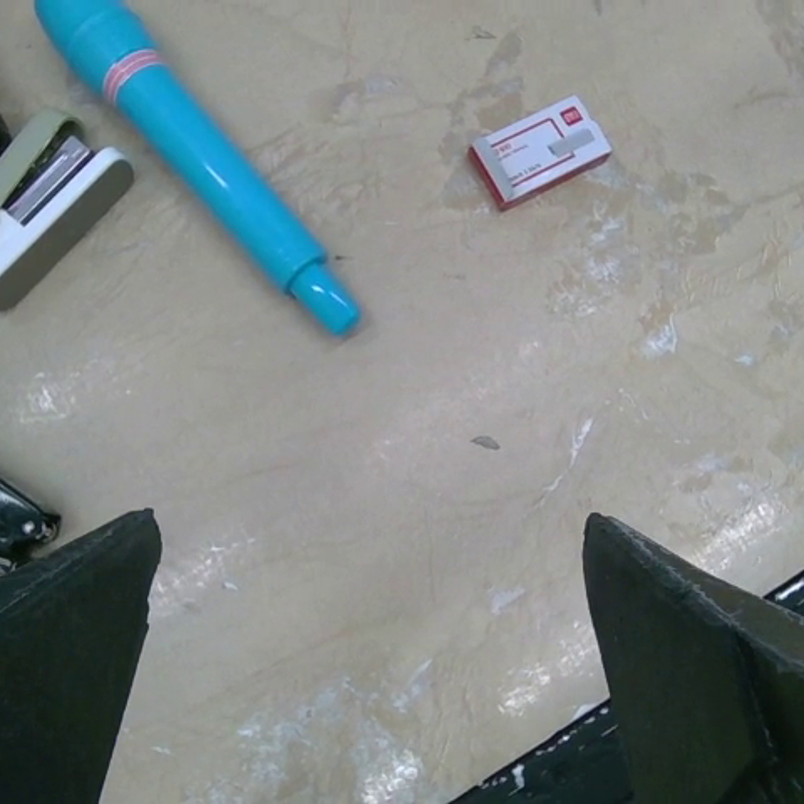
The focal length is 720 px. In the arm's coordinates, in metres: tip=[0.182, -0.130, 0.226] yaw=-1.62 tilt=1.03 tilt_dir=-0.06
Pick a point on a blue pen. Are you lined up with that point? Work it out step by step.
Blue pen: at (99, 37)
Where the gripper would land if it went straight down: (376, 539)
Gap right in the image ≈ -0.142 m
Gap up in the image ≈ 0.246 m
Image right, in the arm's axes = (cos(yaw), sin(yaw)) = (cos(-1.62), sin(-1.62)) = (-0.049, -0.999)
Image up, in the arm's axes = (-sin(yaw), cos(yaw)) = (0.999, -0.049)
Move = gap right × image right + gap up × image up = -0.142 × (-0.049, -0.999) + 0.246 × (0.999, -0.049) = (0.253, 0.130) m
New position = tip + move = (0.182, -0.130) + (0.253, 0.130) = (0.435, 0.000) m
Distance to move = √(0.253² + 0.130²) = 0.284 m
Lined up (within 0.02 m)? 0.284 ≥ 0.02, so no
